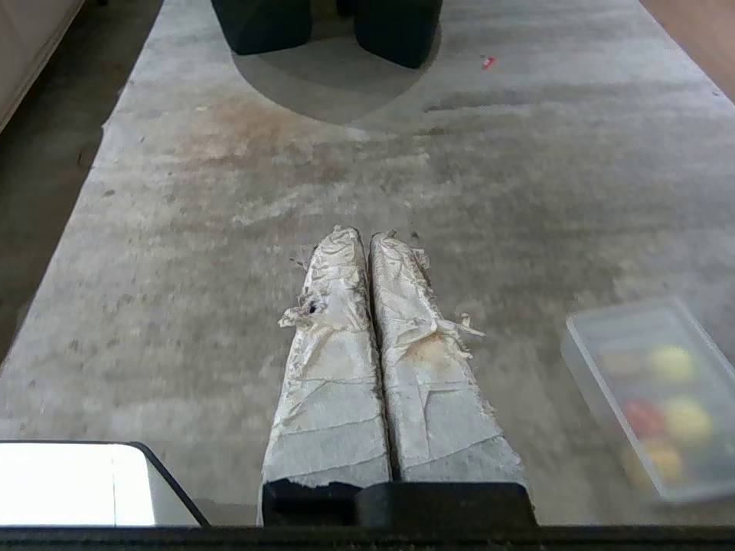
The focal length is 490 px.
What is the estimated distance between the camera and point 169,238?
97.4 cm

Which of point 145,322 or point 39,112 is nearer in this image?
point 145,322

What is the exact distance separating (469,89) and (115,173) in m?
0.890

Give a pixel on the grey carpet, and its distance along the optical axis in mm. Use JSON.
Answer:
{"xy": [305, 190], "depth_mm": 1051}

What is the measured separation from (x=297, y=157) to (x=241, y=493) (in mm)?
730

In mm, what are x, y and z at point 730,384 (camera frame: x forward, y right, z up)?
(775, 537, -162)

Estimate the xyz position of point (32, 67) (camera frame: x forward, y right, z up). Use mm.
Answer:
(1082, -787, 490)

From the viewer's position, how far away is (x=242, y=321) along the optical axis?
0.851 meters

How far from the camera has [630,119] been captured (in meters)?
1.179

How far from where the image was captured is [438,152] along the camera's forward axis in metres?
1.118

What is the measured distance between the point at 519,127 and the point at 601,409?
67.9cm

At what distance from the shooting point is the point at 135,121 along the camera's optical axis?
122.7 centimetres

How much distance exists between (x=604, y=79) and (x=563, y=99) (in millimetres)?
151

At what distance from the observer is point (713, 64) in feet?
4.323

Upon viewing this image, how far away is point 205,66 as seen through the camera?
4.526 ft

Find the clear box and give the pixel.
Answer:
(677, 402)

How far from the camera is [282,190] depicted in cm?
105.2

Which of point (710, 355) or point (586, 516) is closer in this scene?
point (586, 516)

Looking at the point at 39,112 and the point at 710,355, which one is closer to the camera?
the point at 710,355
